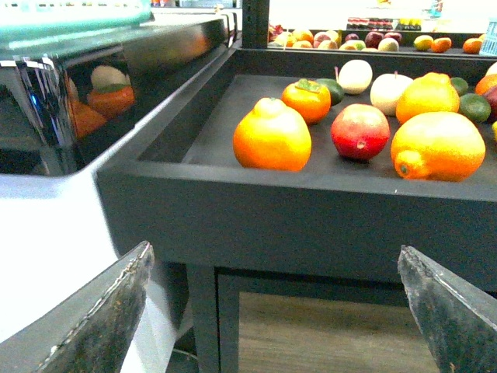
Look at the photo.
The camera sees the red apple at <361, 127> at a depth of 14.7 in.
To line up with the red apple at <361, 127>, the gripper must shift right.
